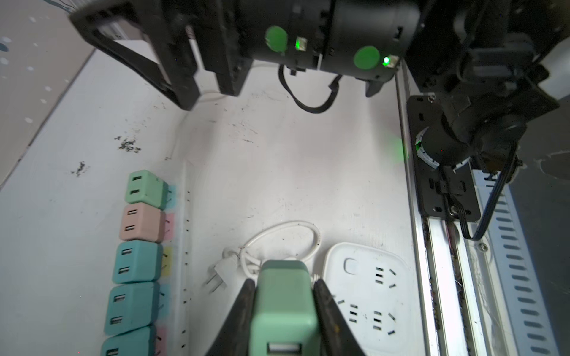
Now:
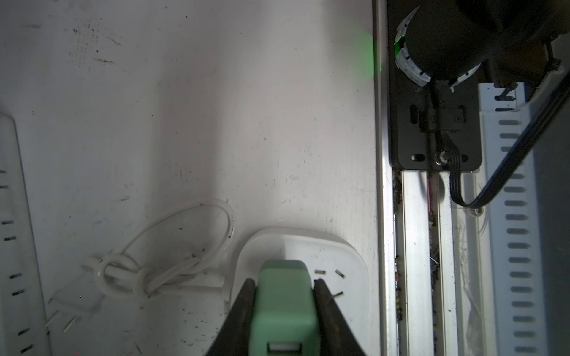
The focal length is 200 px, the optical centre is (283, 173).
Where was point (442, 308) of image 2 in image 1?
[469, 321]
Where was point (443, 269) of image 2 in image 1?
[465, 289]
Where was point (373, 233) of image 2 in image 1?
[412, 257]
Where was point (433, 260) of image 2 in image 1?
[457, 282]
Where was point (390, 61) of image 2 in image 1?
[414, 153]
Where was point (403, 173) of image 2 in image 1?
[429, 219]
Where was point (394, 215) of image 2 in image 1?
[426, 248]
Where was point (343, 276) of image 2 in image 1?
[395, 274]
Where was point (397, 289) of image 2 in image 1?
[433, 303]
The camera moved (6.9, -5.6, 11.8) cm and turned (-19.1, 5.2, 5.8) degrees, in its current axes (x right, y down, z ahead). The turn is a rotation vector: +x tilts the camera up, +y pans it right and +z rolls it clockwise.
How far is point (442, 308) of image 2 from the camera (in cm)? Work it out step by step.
Same point in image 1: (469, 321)
Lens distortion: small, but non-square pixels can throw off triangulation
Depth by eye ≈ 16.9 cm
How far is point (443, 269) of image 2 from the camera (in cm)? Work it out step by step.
Same point in image 1: (465, 289)
Lens distortion: small, but non-square pixels can throw off triangulation
Depth by eye ≈ 17.2 cm
